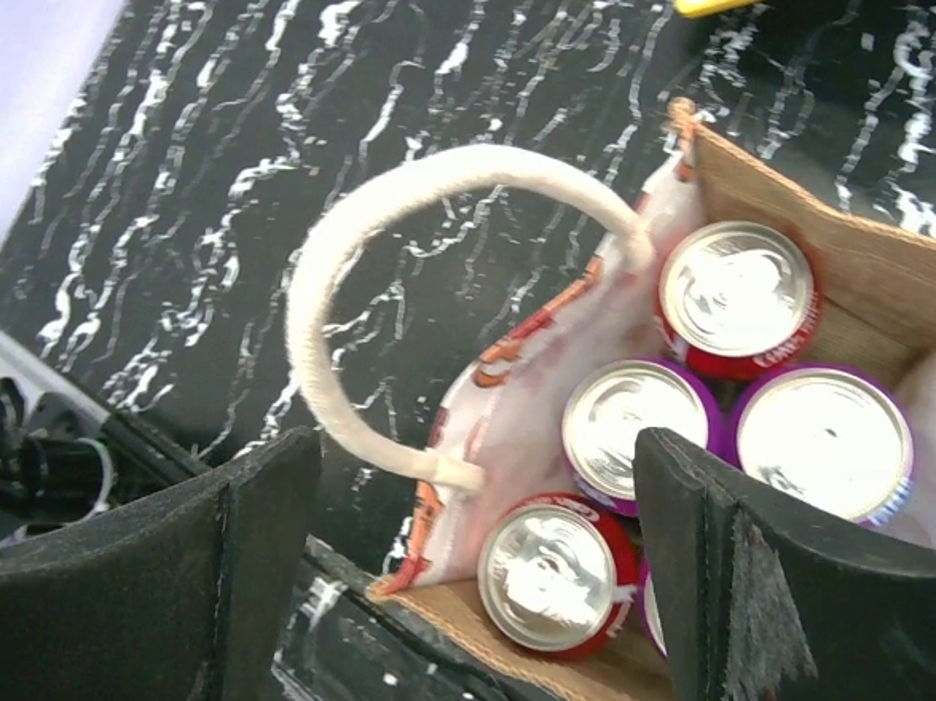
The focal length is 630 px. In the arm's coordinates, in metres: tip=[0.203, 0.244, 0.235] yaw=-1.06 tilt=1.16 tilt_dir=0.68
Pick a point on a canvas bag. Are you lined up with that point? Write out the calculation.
Canvas bag: at (904, 292)
Going straight down, the gripper lands at: (583, 474)
Gap right in the picture ≈ 0.122 m
Gap up in the picture ≈ 0.062 m
Picture right, in the arm's axes = (cos(yaw), sin(yaw)) = (cos(-1.06), sin(-1.06)) = (0.489, -0.872)
Picture up, in the arm's axes = (-sin(yaw), cos(yaw)) = (0.872, 0.489)
Move = gap right × picture right + gap up × picture up = 0.122 × (0.489, -0.872) + 0.062 × (0.872, 0.489) = (0.114, -0.076) m
Target = tip + move = (0.203, 0.244) + (0.114, -0.076) = (0.317, 0.168) m
Distance to move = √(0.114² + (-0.076)²) = 0.137 m
Lined up (within 0.02 m)? 0.137 ≥ 0.02, so no
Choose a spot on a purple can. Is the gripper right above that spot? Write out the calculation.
Purple can: at (629, 395)
Going straight down, the gripper lands at: (583, 474)
Gap right in the picture ≈ 0.020 m
Gap up in the picture ≈ 0.029 m
Picture right, in the arm's axes = (cos(yaw), sin(yaw)) = (cos(-1.06), sin(-1.06)) = (0.489, -0.872)
Picture up, in the arm's axes = (-sin(yaw), cos(yaw)) = (0.872, 0.489)
Move = gap right × picture right + gap up × picture up = 0.020 × (0.489, -0.872) + 0.029 × (0.872, 0.489) = (0.035, -0.003) m
Target = tip + move = (0.203, 0.244) + (0.035, -0.003) = (0.238, 0.241) m
Distance to move = √(0.035² + (-0.003)²) = 0.035 m
Lined up (within 0.02 m)? 0.035 ≥ 0.02, so no
